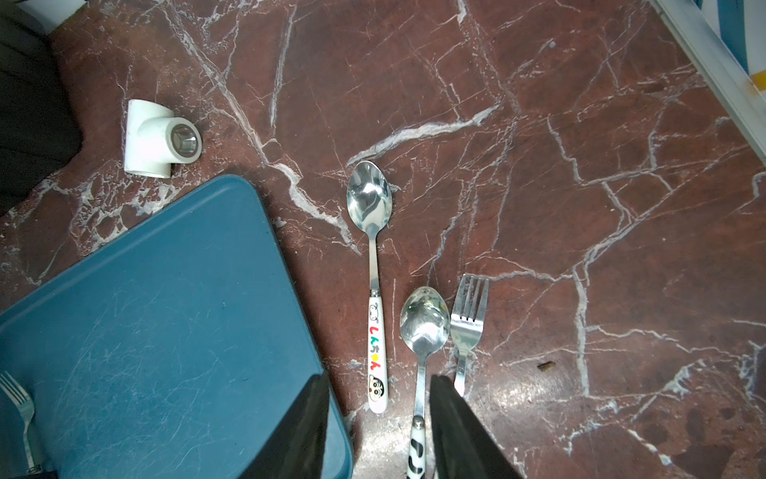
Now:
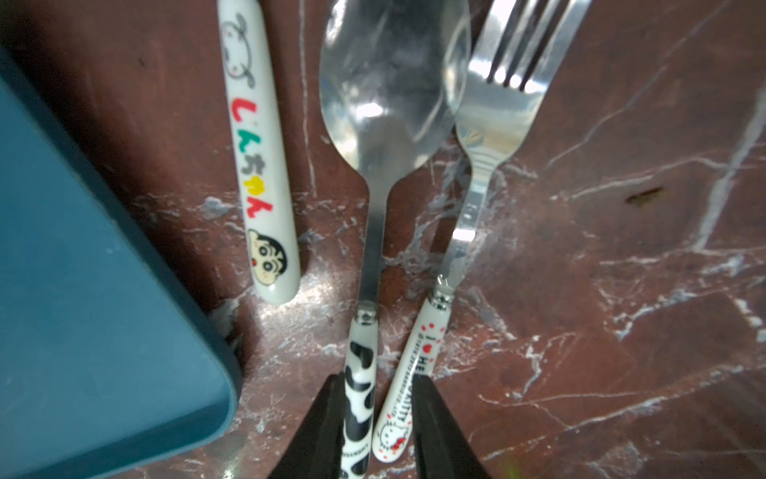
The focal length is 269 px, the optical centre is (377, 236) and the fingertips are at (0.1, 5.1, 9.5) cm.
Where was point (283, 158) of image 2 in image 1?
[384, 346]
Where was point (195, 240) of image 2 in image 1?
[343, 378]
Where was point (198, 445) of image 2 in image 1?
out of view
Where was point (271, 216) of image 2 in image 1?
[379, 369]
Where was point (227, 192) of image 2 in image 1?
[360, 357]
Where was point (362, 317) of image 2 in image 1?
[417, 425]
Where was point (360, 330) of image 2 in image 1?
[416, 432]
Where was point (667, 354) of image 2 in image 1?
[605, 470]
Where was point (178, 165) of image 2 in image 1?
[343, 346]
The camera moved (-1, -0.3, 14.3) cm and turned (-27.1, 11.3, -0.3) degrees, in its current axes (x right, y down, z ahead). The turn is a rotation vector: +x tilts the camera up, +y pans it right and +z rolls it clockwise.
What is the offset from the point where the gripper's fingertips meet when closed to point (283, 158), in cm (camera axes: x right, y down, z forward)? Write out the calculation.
Same point in image 1: (384, 346)
Lens distortion: small, but non-square pixels can throw off triangulation
Depth by eye: about 7.9 cm
Right of the camera: about -2.8 cm
Down from the camera: about -2.1 cm
From the fingertips = (right, down, depth) - fingertips = (-2.8, -2.1, 7.9) - (0.1, 5.1, 9.5) = (-2.9, -7.2, -1.6) cm
Between the fingers? no
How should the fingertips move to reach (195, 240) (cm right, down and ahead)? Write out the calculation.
Same point in image 1: (343, 378)
Lens distortion: small
With the camera's turn undone = (343, 378) rotated by (27.1, -11.3, 0.3) degrees = (293, 241)
Disparity in x = 293 - 195 = 98 px
Pixels from centre = 293 - 377 = -84 px
Depth = (focal length * move right - pixels from centre * move ahead) / disparity = (269 * (-1) - (-84) * 14.3) / 98 = (-269 - (-1201.2)) / 98 = 932.2 / 98 = 9.5 cm
Right of the camera = (x - centre x) * depth / focal length = (195 - 377) * 9.5 / 269 = -6.4 cm
Down from the camera = (y - centre y) * depth / focal length = (240 - 236) * 9.5 / 269 = 0.1 cm
From the fingertips = (right, down, depth) - fingertips = (-6.4, 0.1, 9.5) - (0.1, 5.1, 9.5) = (-6.5, -5.0, 0.0) cm
Between the fingers? no
